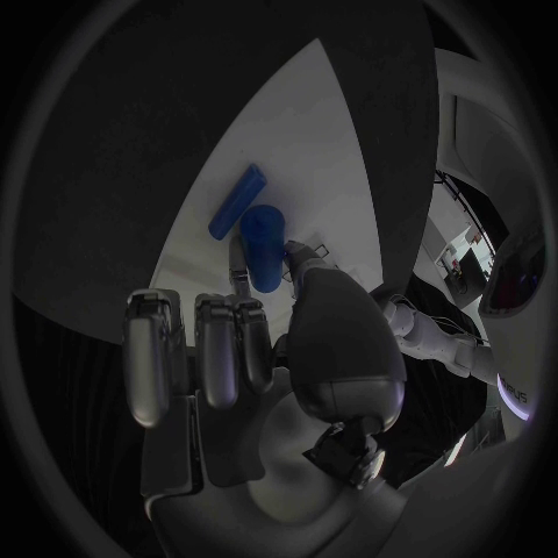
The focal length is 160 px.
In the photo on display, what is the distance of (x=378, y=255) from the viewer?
8.91 inches

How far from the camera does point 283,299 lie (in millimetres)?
240

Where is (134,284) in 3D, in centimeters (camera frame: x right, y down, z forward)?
(-15.9, 0.5, 13.4)

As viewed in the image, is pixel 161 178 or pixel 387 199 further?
pixel 387 199

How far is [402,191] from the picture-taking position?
0.143 m

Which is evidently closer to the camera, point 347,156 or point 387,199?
point 347,156

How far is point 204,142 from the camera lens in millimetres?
76

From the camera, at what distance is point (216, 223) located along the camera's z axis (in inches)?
4.24

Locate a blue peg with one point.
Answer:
(264, 245)

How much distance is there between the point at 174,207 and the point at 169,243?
0.030 m

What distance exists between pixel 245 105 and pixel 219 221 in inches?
2.56

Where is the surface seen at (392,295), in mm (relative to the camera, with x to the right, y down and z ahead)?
(426, 51, 474)

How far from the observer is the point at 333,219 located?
147 millimetres

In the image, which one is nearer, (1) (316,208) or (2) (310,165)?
(2) (310,165)

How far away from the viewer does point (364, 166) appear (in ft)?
0.368

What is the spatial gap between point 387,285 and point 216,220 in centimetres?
43.6

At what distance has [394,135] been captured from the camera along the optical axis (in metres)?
0.094

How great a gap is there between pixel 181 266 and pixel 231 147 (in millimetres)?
100
